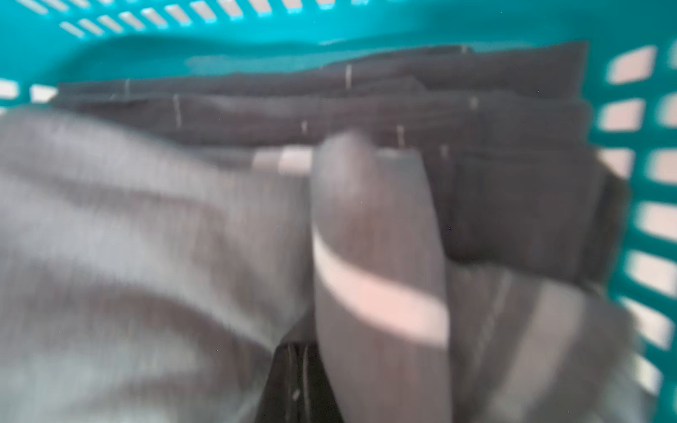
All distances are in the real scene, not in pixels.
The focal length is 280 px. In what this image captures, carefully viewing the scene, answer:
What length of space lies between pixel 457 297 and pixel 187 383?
86mm

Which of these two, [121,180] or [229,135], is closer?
[121,180]

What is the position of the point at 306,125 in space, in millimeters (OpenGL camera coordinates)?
(-13, 31, -106)

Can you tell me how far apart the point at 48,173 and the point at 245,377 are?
0.261 ft

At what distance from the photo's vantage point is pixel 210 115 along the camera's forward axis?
0.10 metres

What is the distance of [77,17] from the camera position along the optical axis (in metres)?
0.11

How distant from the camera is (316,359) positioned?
0.245 ft

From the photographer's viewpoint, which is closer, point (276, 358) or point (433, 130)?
point (276, 358)

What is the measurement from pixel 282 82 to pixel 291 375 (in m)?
0.09

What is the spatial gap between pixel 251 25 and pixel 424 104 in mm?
78

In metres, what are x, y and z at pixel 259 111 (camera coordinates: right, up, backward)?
(-0.031, 0.036, -0.105)

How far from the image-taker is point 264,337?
9.0 centimetres

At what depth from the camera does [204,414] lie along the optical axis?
83 mm

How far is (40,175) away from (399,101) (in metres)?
0.11

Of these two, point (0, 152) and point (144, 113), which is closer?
point (0, 152)

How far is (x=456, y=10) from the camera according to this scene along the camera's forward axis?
109 mm

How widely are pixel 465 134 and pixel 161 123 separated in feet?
0.38

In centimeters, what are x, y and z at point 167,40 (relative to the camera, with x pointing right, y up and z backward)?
(-7.8, 7.3, -11.8)

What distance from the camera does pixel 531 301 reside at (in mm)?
92

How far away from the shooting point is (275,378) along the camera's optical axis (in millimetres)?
71

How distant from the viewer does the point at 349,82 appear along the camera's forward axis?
0.11 meters
